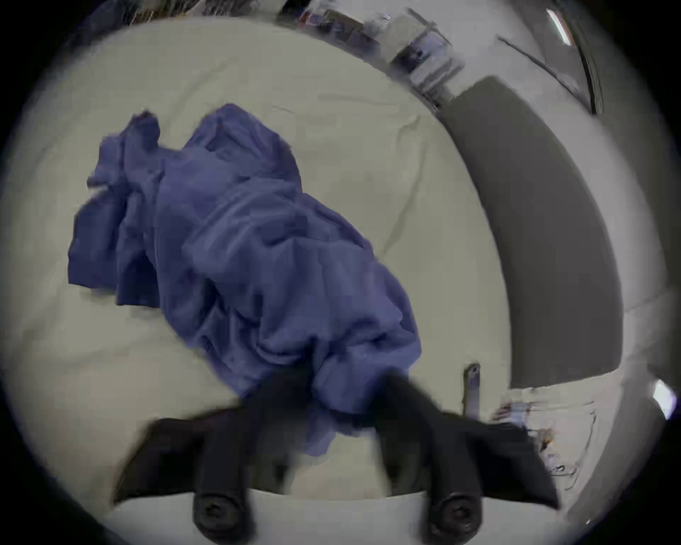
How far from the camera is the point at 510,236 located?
0.60 m

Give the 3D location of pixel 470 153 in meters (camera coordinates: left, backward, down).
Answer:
(-0.637, -0.739, -0.588)

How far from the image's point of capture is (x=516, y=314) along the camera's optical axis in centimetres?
55.1

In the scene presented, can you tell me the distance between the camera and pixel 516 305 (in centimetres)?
55.8

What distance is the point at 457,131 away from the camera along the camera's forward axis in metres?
0.79

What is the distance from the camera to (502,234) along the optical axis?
24.76 inches

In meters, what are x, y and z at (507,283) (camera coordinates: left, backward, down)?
(-0.641, -0.600, 0.038)

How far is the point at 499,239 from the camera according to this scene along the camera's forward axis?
64.0 cm

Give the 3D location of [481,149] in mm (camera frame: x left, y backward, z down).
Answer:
(-671, -687, -593)

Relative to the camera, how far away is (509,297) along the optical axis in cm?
58.8

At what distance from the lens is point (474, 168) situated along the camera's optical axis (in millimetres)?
729

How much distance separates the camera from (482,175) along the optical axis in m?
0.70
